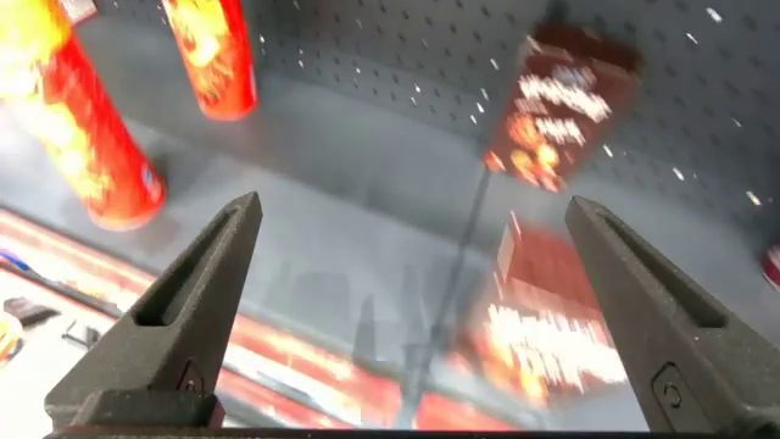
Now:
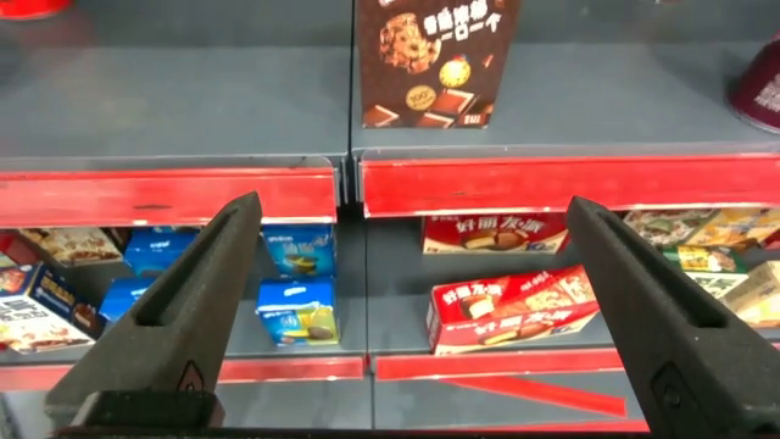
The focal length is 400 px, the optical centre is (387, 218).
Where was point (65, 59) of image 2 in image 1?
[238, 175]
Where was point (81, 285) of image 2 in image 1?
hidden
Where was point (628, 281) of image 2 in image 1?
on the gripper
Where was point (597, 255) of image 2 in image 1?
on the gripper
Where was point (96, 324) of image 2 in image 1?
hidden
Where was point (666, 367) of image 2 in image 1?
on the gripper
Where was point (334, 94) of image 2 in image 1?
[429, 302]
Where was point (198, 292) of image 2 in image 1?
on the gripper
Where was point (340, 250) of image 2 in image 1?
hidden
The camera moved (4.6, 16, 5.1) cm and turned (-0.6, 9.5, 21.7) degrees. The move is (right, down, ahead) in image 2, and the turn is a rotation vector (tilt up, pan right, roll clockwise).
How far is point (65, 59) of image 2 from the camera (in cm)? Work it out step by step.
Same point in image 1: (238, 175)
Lens distortion: small
Corrected for the turn = (238, 175) rotated by (0.6, -9.5, -21.7) degrees = (151, 243)
Parallax in y = 243 - 59 = 184 px
Pixels from centre = 243 - 218 = 25 px
Depth = (focal length * move down - pixels from centre * move ahead) / parallax = (400 * 16 - 25 * 5.1) / 184 = (6400 - 127.5) / 184 = 6272.5 / 184 = 34.1 cm
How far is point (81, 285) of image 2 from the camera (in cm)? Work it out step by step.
Same point in image 1: hidden, so can't triangulate
Depth: about 63.7 cm
